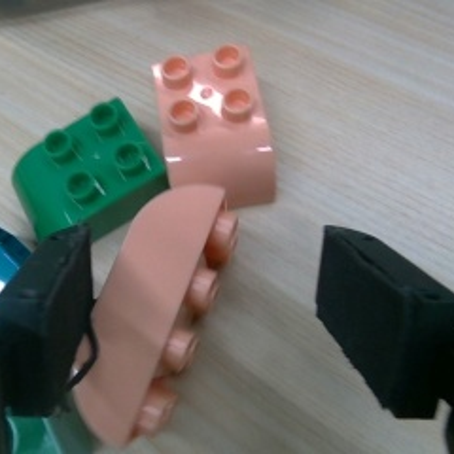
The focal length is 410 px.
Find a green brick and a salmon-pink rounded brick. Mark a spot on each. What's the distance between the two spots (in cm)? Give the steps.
Green brick: at (91, 174), depth: about 11.8 cm
Salmon-pink rounded brick: at (216, 131), depth: about 12.1 cm
Difference across the image: about 3.9 cm
Depth difference = 12.1 - 11.8 = 0.3 cm
Total distance = sqrt(difference across the image^2 + depth difference^2) = sqrt(3.9^2 + 0.3^2) = 3.9 cm
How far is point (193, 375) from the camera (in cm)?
12.0
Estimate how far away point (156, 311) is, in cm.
9.6
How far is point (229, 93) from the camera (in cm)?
12.1
